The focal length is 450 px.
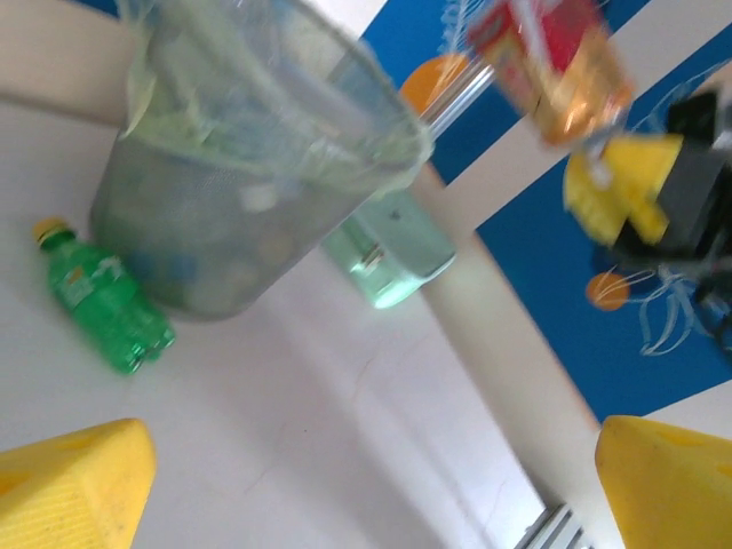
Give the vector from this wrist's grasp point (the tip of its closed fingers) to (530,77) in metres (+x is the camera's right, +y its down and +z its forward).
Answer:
(0.093, -0.149, 0.165)

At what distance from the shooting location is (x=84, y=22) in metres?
0.501

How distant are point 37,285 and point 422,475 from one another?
0.484m

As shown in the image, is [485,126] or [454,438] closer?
[454,438]

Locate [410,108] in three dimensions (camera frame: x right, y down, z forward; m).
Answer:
(0.047, -0.181, 0.489)

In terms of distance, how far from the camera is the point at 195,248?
0.407 m

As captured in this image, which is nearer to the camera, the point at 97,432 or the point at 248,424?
the point at 97,432

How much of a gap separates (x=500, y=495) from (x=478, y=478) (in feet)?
0.148

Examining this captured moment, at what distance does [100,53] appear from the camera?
0.536 m

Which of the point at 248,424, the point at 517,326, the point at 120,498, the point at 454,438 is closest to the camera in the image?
the point at 120,498

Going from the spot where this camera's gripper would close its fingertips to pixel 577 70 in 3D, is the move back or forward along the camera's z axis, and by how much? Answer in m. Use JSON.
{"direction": "forward", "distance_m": 0.161}

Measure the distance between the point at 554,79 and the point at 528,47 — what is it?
0.023 metres

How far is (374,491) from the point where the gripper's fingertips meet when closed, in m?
0.476

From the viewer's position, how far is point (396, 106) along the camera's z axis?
1.614 ft

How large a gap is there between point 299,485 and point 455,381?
373 mm

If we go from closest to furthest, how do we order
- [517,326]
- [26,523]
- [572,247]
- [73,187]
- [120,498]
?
[26,523]
[120,498]
[73,187]
[572,247]
[517,326]

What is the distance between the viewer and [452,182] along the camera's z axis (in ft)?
2.977

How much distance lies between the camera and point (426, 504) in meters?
0.558

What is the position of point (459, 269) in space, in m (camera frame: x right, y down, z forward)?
(0.184, -0.009, 0.896)

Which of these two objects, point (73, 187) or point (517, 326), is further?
point (517, 326)

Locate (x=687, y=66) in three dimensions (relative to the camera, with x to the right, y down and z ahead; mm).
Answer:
(474, -305, 656)

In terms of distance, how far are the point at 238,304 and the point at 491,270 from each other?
0.514 m

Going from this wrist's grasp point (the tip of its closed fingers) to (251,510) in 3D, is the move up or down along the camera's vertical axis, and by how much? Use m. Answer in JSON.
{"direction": "down", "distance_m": 0.185}

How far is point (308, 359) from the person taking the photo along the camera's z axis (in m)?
0.573

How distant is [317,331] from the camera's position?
2.012ft

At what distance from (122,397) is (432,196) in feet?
2.287

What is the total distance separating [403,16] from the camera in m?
0.681
